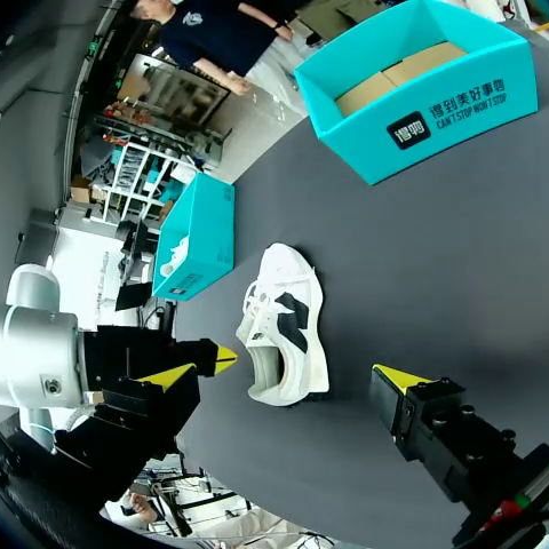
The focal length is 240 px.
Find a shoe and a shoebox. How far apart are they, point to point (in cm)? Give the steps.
Shoe: at (281, 308), depth: about 37.2 cm
Shoebox: at (203, 216), depth: about 61.7 cm
Offset across the image: about 31.2 cm
Depth offset = 61.7 - 37.2 = 24.5 cm
Total distance = sqrt(offset across the image^2 + depth offset^2) = sqrt(31.2^2 + 24.5^2) = 39.7 cm
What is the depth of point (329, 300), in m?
0.397
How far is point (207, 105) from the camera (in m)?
3.889
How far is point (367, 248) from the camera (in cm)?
35.8
